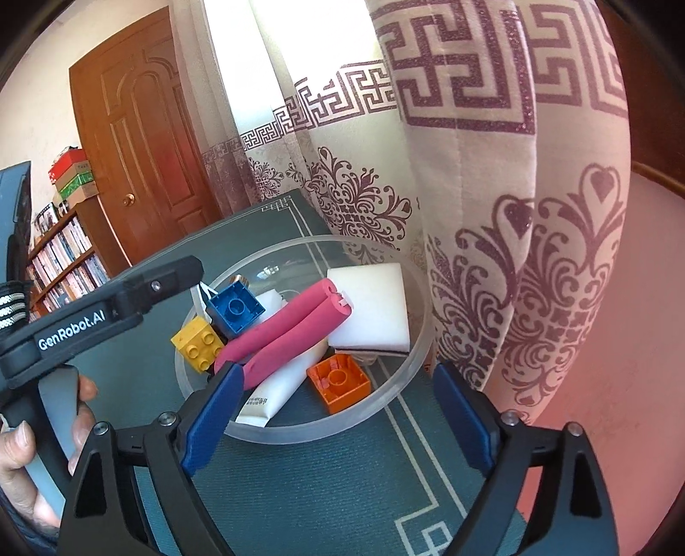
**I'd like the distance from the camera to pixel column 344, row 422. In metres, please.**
Around 0.133 m.

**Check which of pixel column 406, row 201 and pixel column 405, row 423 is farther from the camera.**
Pixel column 406, row 201, by depth.

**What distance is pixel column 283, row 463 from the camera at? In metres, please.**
It's about 0.147 m away.

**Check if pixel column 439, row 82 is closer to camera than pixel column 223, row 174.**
Yep

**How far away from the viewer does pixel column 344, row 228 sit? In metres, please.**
Close to 0.289 m.

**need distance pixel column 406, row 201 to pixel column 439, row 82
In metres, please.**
0.180 m

